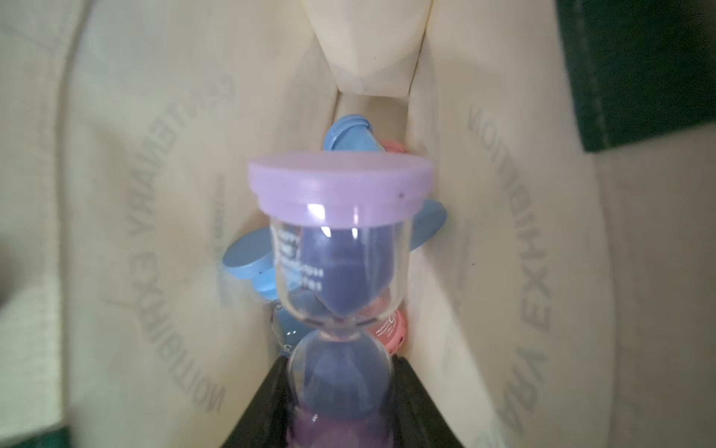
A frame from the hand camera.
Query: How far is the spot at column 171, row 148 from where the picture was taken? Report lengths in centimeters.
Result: 11.7
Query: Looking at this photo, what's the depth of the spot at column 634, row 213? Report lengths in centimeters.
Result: 5.0
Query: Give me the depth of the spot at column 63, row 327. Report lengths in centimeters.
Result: 8.8
